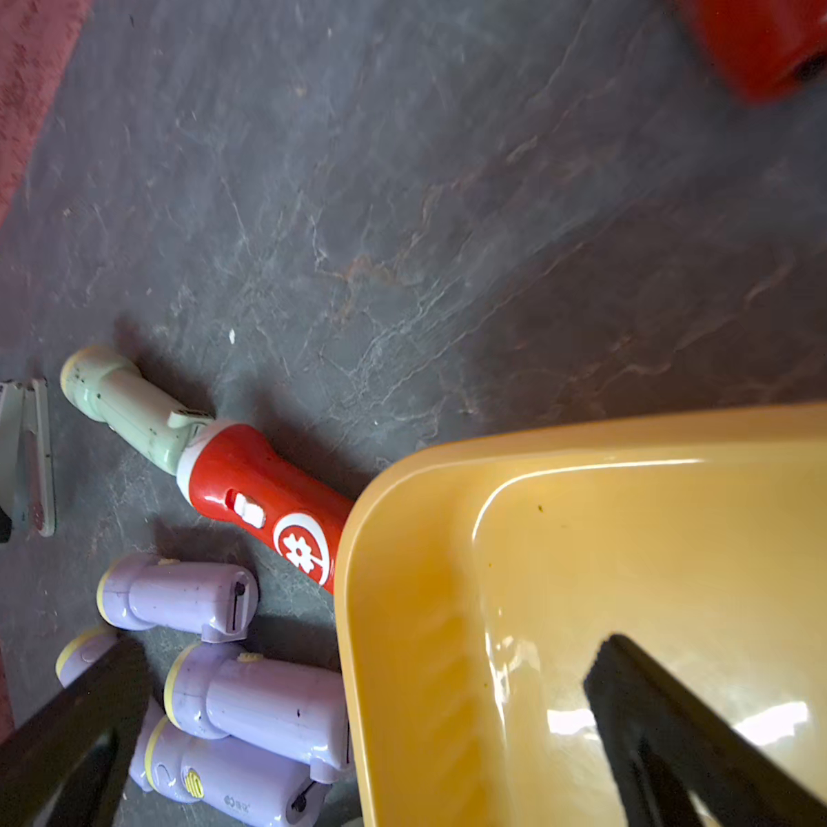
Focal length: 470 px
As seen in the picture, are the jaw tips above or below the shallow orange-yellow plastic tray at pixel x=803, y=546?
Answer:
In the picture, the jaw tips are below the shallow orange-yellow plastic tray at pixel x=803, y=546.
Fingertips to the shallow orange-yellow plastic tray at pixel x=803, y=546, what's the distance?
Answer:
About 12.1 cm from the shallow orange-yellow plastic tray at pixel x=803, y=546.
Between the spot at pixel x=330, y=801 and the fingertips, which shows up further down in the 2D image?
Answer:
In the 2D image, the spot at pixel x=330, y=801 appears further down.
